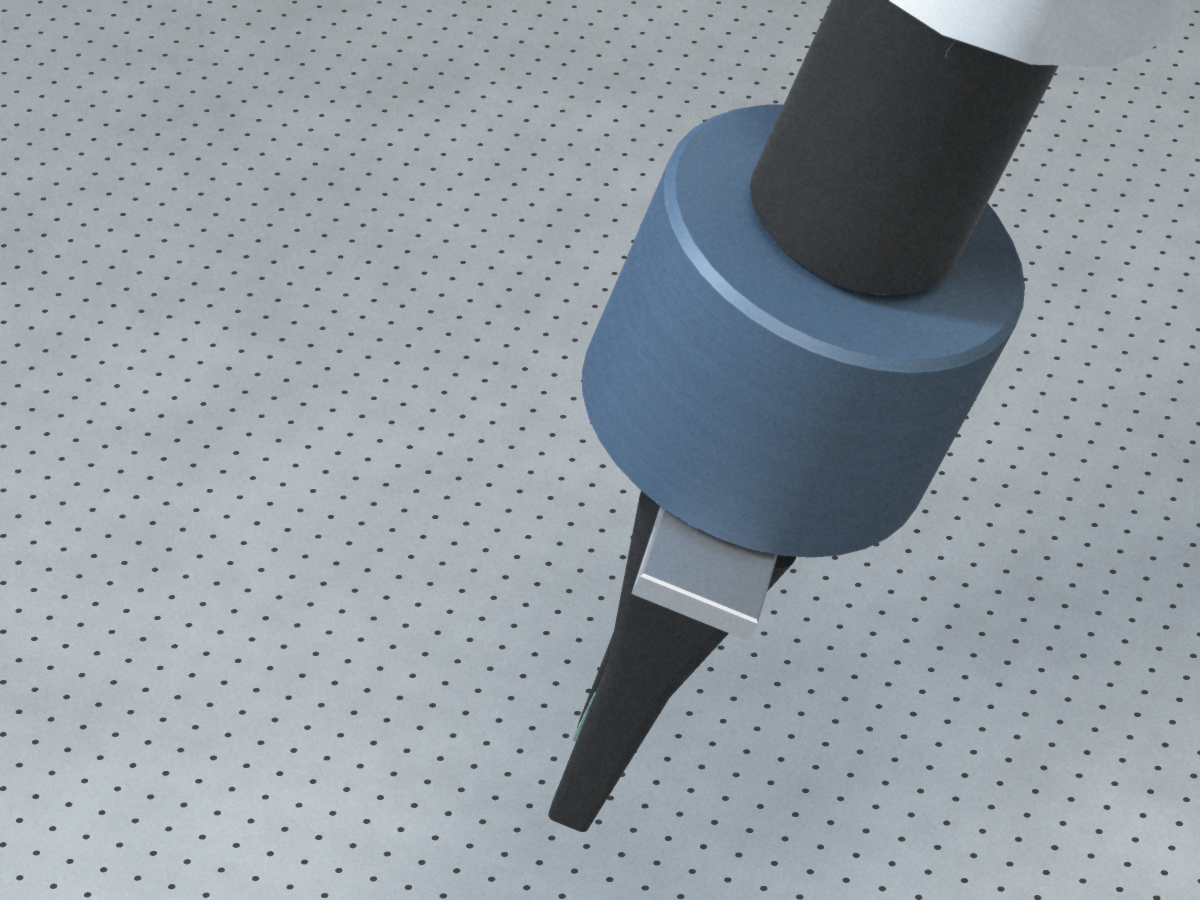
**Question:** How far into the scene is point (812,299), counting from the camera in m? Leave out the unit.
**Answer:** 0.6

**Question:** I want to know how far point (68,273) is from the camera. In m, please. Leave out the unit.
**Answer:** 1.6

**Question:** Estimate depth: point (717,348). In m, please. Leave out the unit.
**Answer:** 0.6

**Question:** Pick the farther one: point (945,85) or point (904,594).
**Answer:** point (904,594)

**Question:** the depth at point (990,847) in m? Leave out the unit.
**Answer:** 1.3

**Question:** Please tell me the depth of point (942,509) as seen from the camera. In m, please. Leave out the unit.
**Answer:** 1.4

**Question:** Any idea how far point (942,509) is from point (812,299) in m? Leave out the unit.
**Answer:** 0.8

